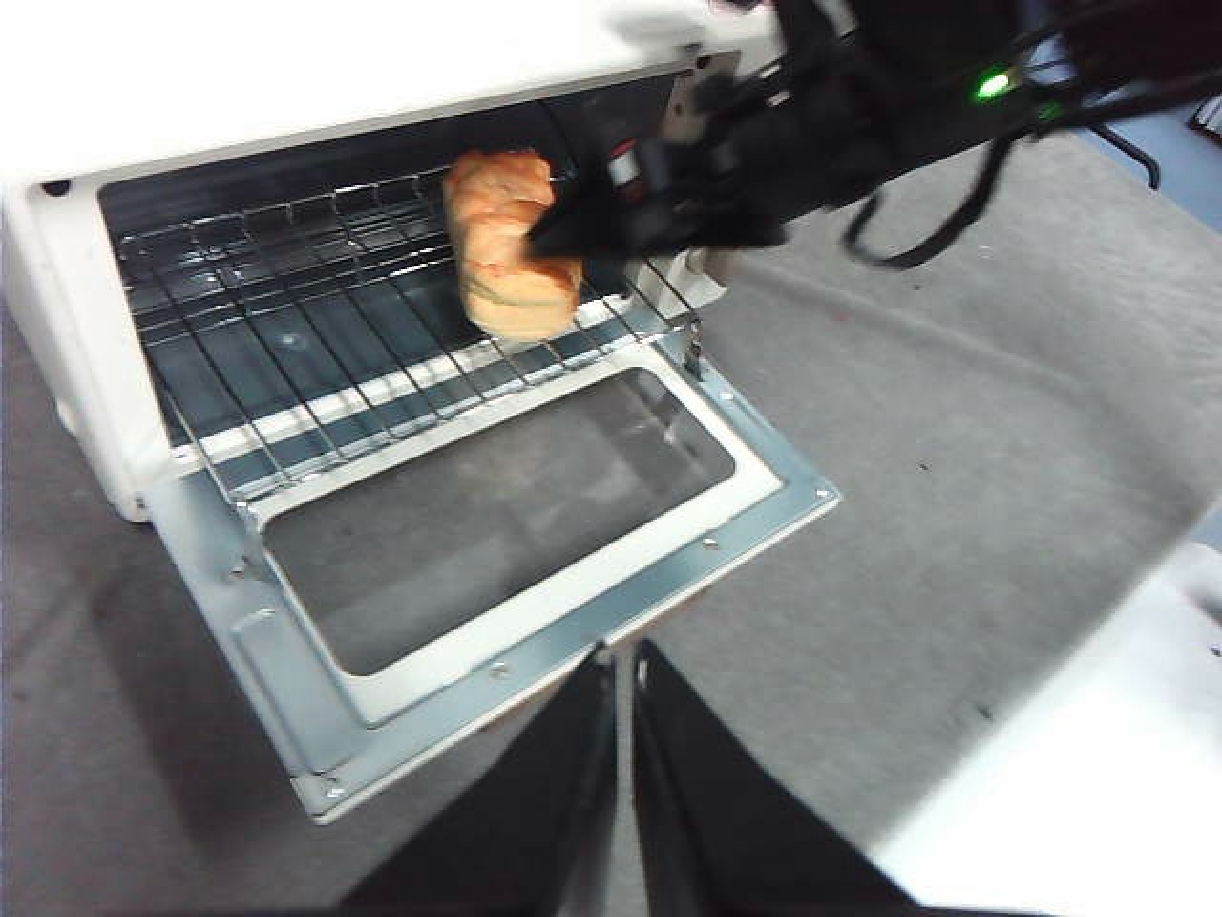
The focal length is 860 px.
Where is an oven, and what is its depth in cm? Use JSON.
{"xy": [409, 511], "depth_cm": 43.7}
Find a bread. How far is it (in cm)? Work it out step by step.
Location: (520, 297)
Edges: (498, 153), (532, 341)
Span in pixels = sqrt((532 - 498)**2 + (341 - 153)**2) = 191 px
Physical span ~ 9.2 cm
Depth = focal length * physical span / span in pixels = 860 * 9.2 / 191 = 41.4 cm
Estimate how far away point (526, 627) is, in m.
0.367
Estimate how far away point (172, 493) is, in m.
0.368
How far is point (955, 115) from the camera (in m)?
0.301
